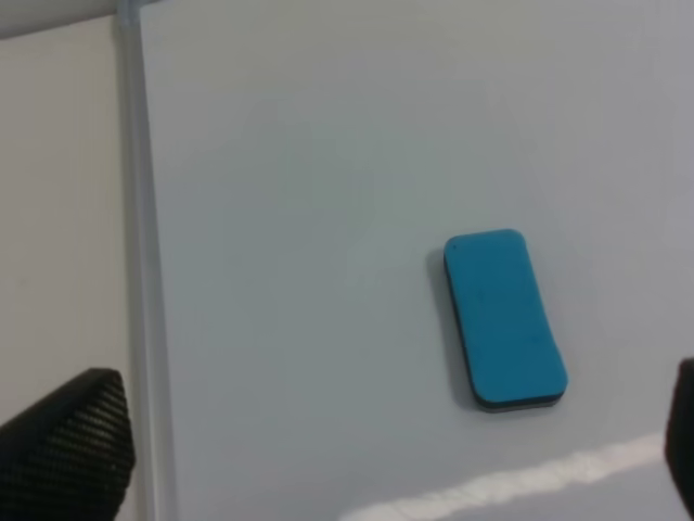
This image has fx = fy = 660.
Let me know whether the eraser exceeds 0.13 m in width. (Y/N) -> N.
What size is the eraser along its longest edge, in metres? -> ~0.110 m.
